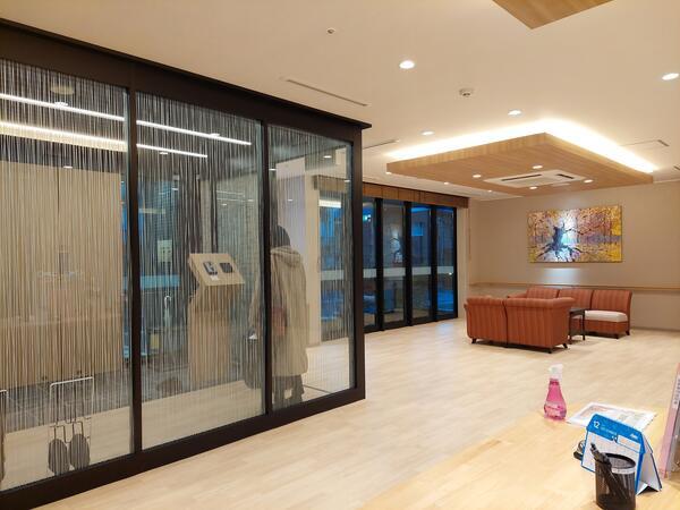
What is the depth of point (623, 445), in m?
1.208
